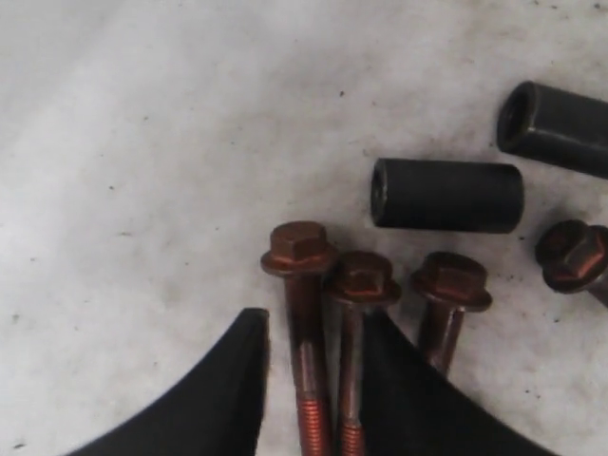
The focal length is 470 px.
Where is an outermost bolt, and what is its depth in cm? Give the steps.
Pixel: (573, 247)
Edge pixels: (571, 219), (571, 293)
Span in pixels = 293 − 219 = 74 px
True span ≈ 1.8 cm
Depth = focal length × true span ÷ span in pixels = 470 × 1.8 ÷ 74 = 11.4 cm
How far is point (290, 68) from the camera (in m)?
0.119
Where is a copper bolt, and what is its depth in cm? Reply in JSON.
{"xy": [362, 285], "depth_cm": 11.4}
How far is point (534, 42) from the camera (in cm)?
11.8
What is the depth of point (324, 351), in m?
0.128
